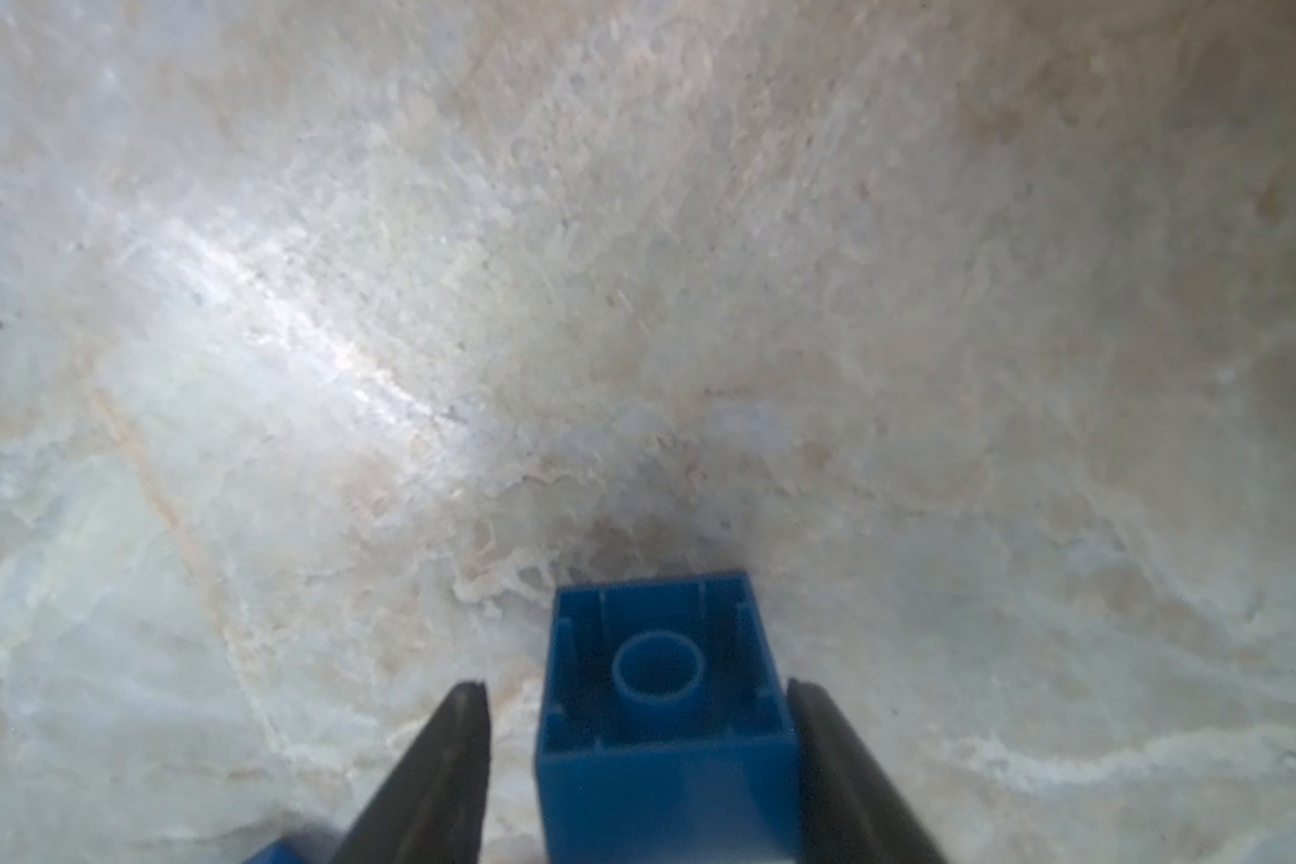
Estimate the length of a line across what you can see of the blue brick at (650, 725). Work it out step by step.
Actual span ≈ 3.1 cm
Endpoints: (537, 736), (788, 713)
Span in pixels = √((788 - 537)² + (736 - 713)²) = 252 px
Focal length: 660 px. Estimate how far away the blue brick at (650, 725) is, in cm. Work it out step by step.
Distance = focal length · actual span / span in pixels = 660 · 3.1 / 252 = 8.1 cm
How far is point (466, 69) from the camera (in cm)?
8.7
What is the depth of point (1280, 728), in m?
0.120
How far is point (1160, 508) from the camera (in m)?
0.107
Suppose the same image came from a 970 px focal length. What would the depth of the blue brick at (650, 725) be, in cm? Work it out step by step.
Distance = focal length · actual span / span in pixels = 970 · 3.1 / 252 = 11.9 cm
